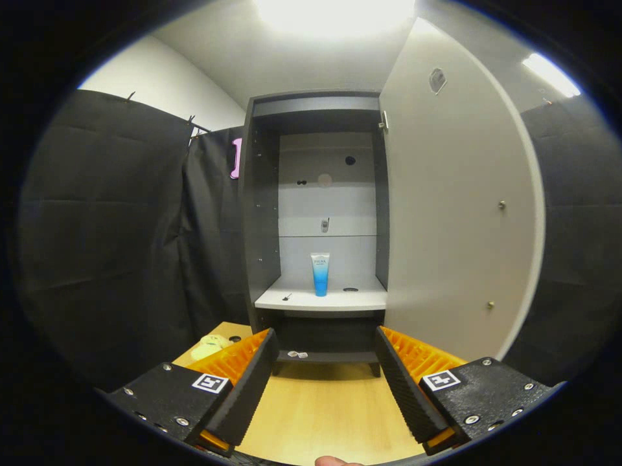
What is the distance between the camera and pixel x=385, y=299? [centimetres] 47.3
Pixel x=395, y=137 nearer to the lens than pixel x=327, y=202? Reply YES or NO. YES.
Depth to pixel x=295, y=340, please. [centimetres] 57.7
Find the real distance, not the image one, between pixel x=385, y=299 and pixel x=327, y=202. [centimetres] 42.4
What's the distance from my viewpoint to pixel x=374, y=388? [centimetres] 44.2
Is pixel x=313, y=101 less than 100 centimetres away from where the picture was taken? Reply YES or NO. YES.
From the camera, how far is pixel x=361, y=356? [centimetres] 47.6
